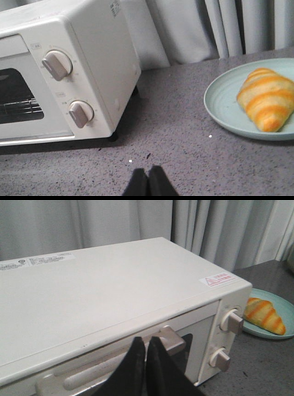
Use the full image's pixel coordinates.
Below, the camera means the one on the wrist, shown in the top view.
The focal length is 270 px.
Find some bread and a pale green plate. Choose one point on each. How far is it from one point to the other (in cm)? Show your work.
Bread: at (268, 99), depth ≈ 36.1 cm
Pale green plate: at (223, 105), depth ≈ 44.1 cm
Gap in the image plane ≈ 3.8 cm
Depth gap = 44.1 - 36.1 = 8.0 cm
Total distance = √(gap in the image plane² + depth gap²) = √(3.8² + 8.0²) = 8.9 cm
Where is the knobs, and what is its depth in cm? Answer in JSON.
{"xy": [57, 64], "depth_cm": 34.4}
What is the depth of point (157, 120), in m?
0.465
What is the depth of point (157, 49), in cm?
62.6
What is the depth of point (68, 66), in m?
0.348
